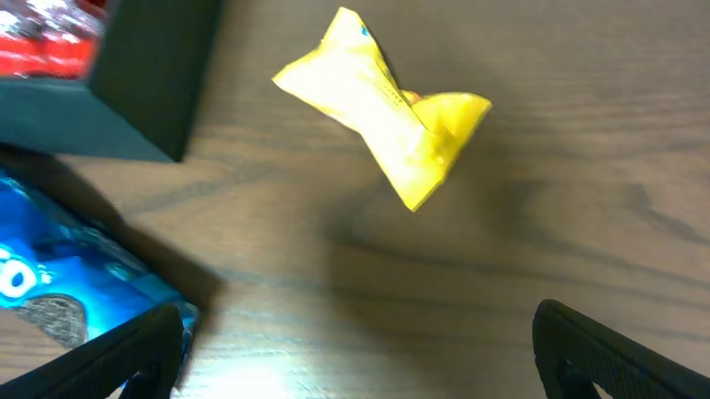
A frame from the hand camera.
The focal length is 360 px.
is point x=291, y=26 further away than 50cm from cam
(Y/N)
N

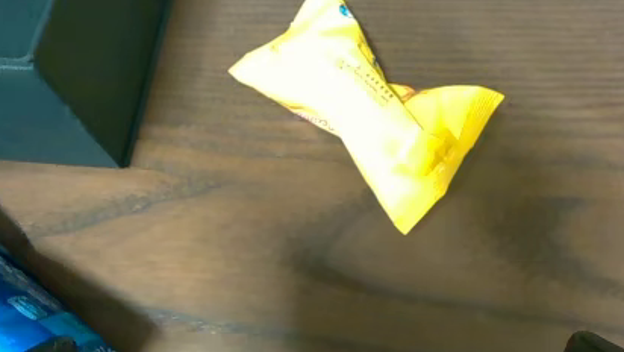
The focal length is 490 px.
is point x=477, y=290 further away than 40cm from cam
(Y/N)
N

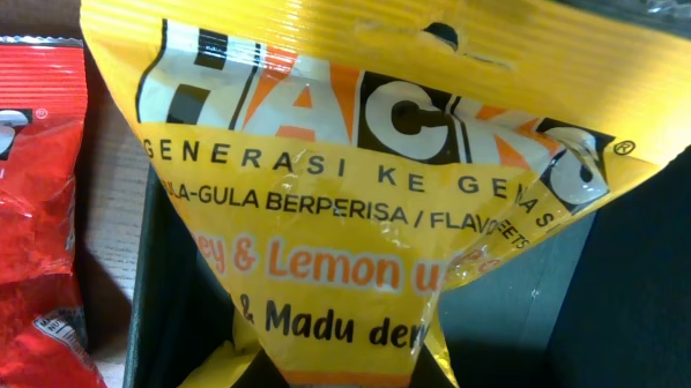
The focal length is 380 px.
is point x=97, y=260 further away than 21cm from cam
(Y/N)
N

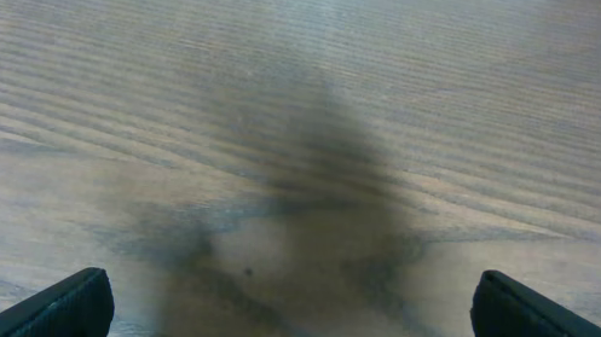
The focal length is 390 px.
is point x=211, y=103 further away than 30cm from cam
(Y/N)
N

